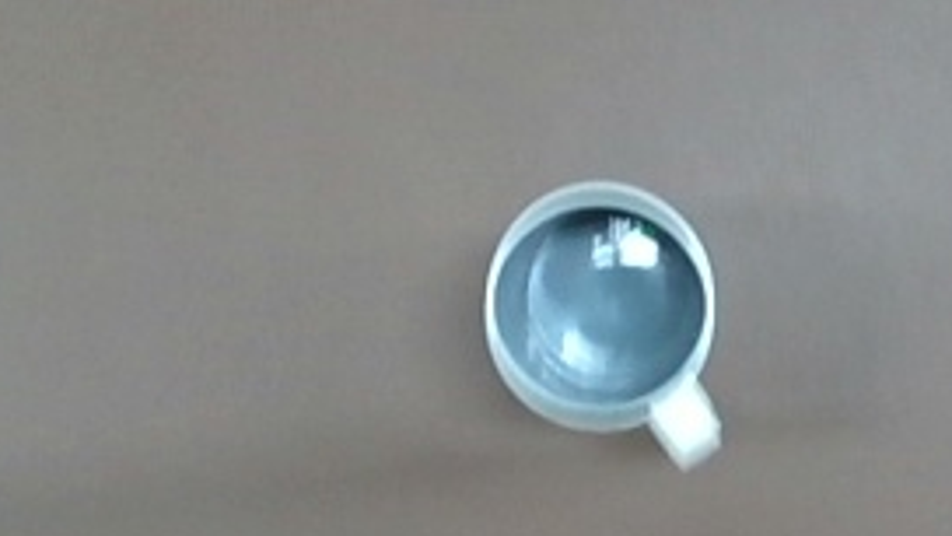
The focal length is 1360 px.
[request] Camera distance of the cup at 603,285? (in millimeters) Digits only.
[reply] 558
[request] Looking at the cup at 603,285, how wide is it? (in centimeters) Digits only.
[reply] 8.8
